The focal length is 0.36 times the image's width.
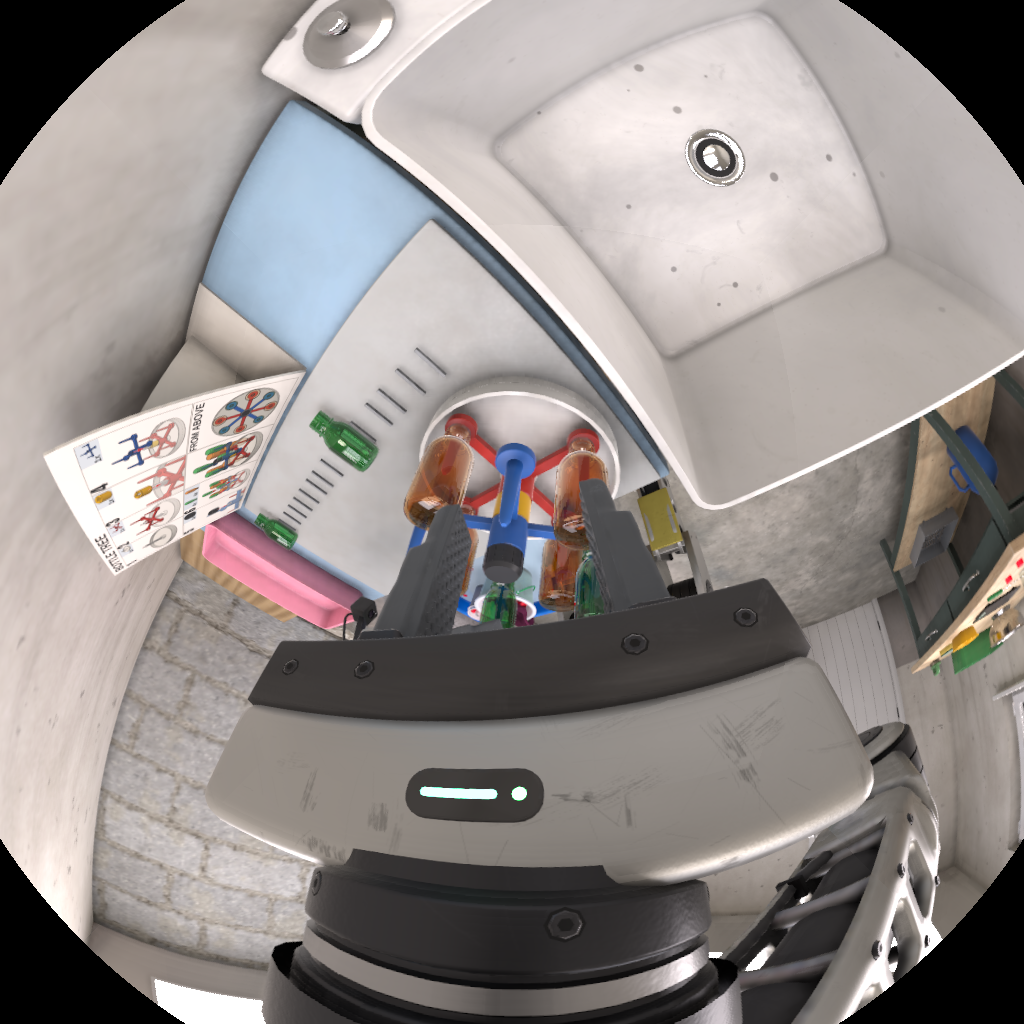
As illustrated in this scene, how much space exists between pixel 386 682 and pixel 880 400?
48.9cm

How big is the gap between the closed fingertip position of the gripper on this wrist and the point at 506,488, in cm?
11.1

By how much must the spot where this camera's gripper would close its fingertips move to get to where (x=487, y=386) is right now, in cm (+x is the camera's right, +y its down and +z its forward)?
(-2.7, -11.7, 17.2)

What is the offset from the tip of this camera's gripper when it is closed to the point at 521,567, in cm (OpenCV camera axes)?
(0.4, 4.8, 16.6)

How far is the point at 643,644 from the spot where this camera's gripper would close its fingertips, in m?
0.102

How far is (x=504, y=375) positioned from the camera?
13.08 inches

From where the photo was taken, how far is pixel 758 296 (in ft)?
1.355

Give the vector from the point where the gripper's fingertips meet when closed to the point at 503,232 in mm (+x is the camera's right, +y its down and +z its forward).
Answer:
(-11, -196, 51)

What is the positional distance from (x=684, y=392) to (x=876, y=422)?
279 millimetres

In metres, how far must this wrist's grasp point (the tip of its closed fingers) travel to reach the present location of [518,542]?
0.173

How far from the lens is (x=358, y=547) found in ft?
2.021

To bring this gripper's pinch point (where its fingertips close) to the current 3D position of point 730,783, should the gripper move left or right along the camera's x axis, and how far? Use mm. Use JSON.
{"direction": "right", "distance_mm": 22}

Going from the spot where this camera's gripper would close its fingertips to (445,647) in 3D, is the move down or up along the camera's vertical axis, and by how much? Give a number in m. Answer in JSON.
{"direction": "down", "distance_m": 0.025}

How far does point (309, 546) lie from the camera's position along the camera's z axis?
64.6cm

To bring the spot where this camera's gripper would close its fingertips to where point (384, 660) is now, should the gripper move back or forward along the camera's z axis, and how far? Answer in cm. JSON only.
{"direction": "back", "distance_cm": 8.8}

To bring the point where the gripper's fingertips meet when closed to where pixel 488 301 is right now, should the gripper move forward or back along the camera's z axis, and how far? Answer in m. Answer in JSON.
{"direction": "forward", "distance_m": 0.124}

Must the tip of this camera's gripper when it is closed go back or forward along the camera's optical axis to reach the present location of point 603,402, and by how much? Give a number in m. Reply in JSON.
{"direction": "forward", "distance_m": 0.188}

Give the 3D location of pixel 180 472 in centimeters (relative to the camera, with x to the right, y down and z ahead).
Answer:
(-40.9, -4.9, 31.9)

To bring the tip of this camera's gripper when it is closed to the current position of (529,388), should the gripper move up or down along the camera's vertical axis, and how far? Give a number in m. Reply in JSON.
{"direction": "up", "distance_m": 0.111}

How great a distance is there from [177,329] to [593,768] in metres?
0.561
